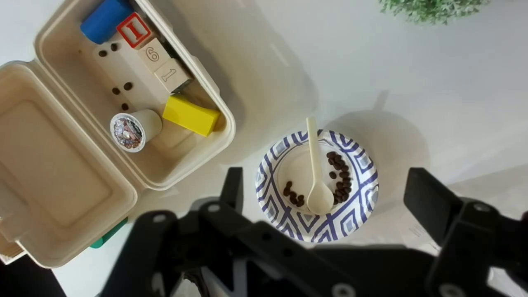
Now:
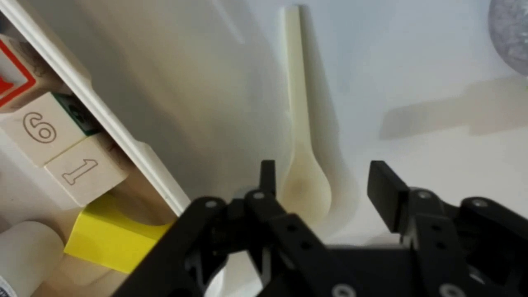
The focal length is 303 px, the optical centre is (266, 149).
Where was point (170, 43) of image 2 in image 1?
[209, 12]
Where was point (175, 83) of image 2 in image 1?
[212, 34]
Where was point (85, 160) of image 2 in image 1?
[170, 69]
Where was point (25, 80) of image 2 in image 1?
[146, 32]
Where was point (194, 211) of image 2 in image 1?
on the gripper
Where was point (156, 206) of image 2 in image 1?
[205, 102]
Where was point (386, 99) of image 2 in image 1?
[330, 33]
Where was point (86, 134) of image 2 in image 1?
[171, 57]
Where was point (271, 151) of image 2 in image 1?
[265, 69]
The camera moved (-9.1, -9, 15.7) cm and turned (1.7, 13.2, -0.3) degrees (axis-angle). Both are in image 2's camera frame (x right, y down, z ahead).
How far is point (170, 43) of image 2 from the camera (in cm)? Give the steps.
Match in image 1: (209, 12)
Lens distortion: small
Without the rotation = (209, 12) rotated by (-1.7, -13.2, 0.3) degrees = (134, 13)
Parallax in x = 134 - 170 = -36 px
Pixels from centre = 134 - 266 = -132 px
Depth = (focal length * move right - pixels from centre * move ahead) / parallax = (303 * (-9.1) - (-132) * 15.7) / (-36) = (-2757.3 - (-2072.4)) / (-36) = -684.9 / (-36) = 19.0 cm
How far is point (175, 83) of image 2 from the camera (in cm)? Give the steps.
Match in image 1: (212, 34)
Lens distortion: small
Without the rotation = (212, 34) rotated by (-1.7, -13.2, 0.3) degrees = (137, 36)
Parallax in y = 36 - 83 = -47 px
Pixels from centre = 36 - 149 = -113 px
Depth = (focal length * move down - pixels from centre * move ahead) / parallax = (303 * (-9) - (-113) * 15.7) / (-47) = (-2727 - (-1774.1)) / (-47) = -952.9 / (-47) = 20.3 cm
